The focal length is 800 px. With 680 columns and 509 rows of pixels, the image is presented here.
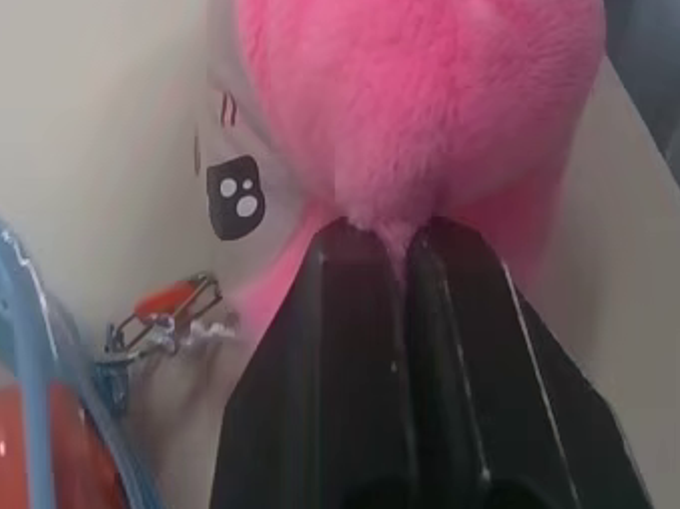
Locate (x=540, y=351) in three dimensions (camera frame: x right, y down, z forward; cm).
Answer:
(1.7, 0.8, 7.0)

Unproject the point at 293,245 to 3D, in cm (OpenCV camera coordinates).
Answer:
(-0.7, -0.1, 11.4)

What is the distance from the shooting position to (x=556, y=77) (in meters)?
0.088

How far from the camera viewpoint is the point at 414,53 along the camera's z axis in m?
0.084

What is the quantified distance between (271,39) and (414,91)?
2.1 cm

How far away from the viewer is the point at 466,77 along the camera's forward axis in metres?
0.084

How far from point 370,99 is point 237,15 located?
25mm

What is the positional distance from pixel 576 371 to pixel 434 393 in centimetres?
1.2

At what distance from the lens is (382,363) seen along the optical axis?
0.067 m

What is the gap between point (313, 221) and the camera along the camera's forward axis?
0.101 meters

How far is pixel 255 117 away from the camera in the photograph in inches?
4.03

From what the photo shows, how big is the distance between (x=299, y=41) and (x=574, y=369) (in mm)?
48

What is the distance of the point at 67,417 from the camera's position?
0.131 m

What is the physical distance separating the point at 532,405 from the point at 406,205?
1.06 inches

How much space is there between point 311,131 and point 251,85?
0.013 metres

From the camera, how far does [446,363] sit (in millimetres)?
67

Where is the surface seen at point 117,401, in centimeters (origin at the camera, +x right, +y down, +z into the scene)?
(-4.0, 2.6, 14.5)

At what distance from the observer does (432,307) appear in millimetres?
73
